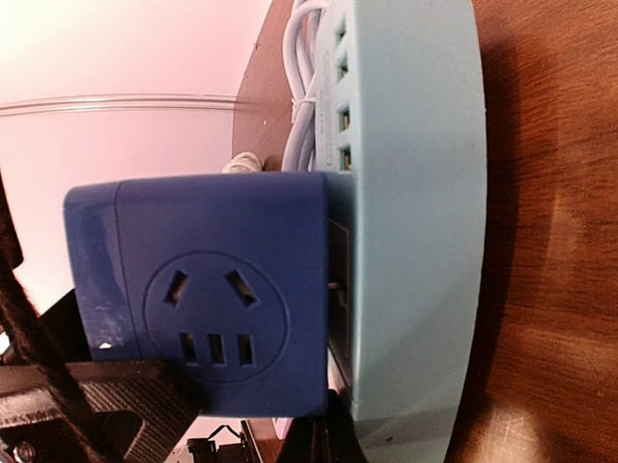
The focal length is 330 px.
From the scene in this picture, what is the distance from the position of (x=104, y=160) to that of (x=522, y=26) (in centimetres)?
81.5

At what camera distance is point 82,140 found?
63.3cm

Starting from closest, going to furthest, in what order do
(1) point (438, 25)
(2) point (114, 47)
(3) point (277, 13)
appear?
(1) point (438, 25) → (3) point (277, 13) → (2) point (114, 47)

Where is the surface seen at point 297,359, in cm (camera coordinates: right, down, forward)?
(-0.3, 2.8, 6.7)

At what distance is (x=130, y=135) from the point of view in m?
0.68

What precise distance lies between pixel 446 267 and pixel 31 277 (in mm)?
869

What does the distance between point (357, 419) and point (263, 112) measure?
1.212ft

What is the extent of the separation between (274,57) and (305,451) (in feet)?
1.19

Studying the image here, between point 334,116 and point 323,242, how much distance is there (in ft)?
0.12

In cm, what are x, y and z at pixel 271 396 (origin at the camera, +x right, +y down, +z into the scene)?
(-1.0, 3.9, 6.8)

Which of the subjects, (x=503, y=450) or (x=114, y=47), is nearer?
(x=503, y=450)

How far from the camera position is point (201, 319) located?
6.3 centimetres

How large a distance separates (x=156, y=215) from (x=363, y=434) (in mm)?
70

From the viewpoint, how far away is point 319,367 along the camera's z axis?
0.07m

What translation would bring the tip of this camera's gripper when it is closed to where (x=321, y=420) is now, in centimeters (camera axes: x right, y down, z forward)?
(0.0, -0.6, -1.9)

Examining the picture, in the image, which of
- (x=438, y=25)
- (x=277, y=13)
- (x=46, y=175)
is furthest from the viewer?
(x=46, y=175)

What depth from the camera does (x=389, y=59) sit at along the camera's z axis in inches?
2.18

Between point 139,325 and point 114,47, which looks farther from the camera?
point 114,47

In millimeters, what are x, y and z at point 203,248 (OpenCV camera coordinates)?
(-21, 4, 60)

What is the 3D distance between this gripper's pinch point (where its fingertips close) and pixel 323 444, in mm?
26

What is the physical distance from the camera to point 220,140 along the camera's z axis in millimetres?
760

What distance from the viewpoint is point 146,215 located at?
0.06 meters

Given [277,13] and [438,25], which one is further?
[277,13]

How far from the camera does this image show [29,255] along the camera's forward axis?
0.57 meters

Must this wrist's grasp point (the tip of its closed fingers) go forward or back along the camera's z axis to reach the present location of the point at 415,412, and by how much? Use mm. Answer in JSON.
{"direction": "back", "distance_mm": 22}

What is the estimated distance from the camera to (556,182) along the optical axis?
62mm

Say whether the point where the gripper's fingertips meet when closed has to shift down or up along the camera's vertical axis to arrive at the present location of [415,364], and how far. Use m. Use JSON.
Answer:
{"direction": "up", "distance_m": 0.024}
